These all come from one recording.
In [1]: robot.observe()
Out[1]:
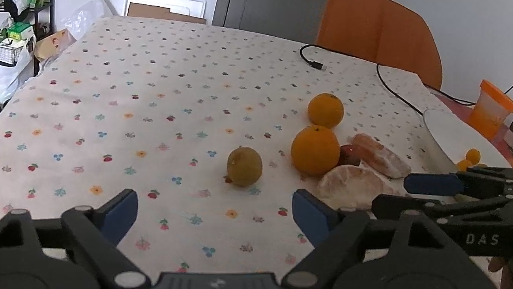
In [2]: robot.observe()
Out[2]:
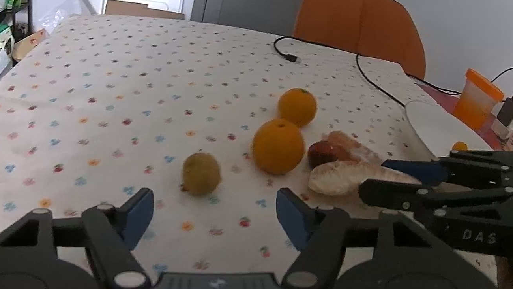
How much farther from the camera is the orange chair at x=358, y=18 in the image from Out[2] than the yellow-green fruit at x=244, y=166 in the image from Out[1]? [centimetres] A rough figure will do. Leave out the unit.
54
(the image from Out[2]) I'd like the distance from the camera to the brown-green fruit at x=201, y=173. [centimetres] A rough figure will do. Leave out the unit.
18
